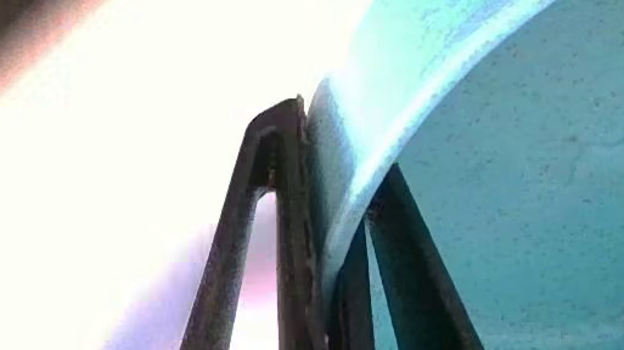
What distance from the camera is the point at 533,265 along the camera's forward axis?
172mm

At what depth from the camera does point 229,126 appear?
24.5 cm

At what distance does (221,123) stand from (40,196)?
61mm

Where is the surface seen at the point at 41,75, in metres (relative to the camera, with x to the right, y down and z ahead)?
(-0.079, -0.029, 0.225)

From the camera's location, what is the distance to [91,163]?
239 millimetres

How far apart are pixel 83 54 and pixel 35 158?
3.6cm

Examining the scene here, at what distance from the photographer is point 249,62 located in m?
0.237

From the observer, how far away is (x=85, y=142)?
236mm

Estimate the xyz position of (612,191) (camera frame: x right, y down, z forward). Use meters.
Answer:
(0.061, 0.003, 0.168)

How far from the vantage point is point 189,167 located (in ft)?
0.809

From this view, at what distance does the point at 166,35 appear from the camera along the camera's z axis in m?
0.229

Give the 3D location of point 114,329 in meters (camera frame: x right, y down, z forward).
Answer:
(-0.067, 0.053, 0.264)

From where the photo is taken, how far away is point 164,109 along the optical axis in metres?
0.238

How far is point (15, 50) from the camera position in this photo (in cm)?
22.0
